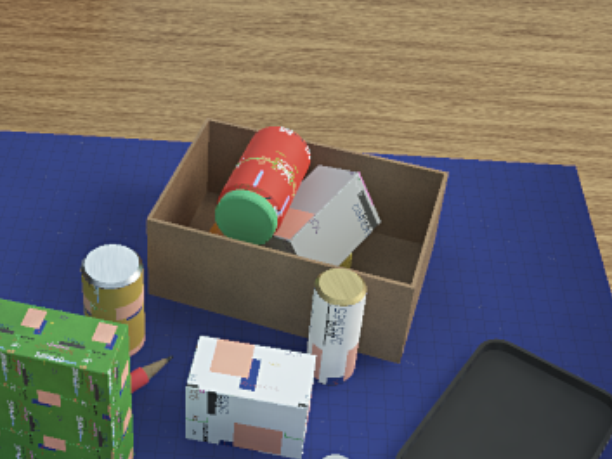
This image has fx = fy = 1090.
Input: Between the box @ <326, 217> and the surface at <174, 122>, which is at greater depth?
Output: The surface at <174, 122>
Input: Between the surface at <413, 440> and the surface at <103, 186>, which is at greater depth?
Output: The surface at <103, 186>
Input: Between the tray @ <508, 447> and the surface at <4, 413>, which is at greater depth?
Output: The tray @ <508, 447>
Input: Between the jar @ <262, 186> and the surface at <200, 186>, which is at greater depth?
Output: The surface at <200, 186>
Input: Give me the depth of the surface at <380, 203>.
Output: Approximately 1.36 m
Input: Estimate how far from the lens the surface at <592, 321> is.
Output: Approximately 1.31 m
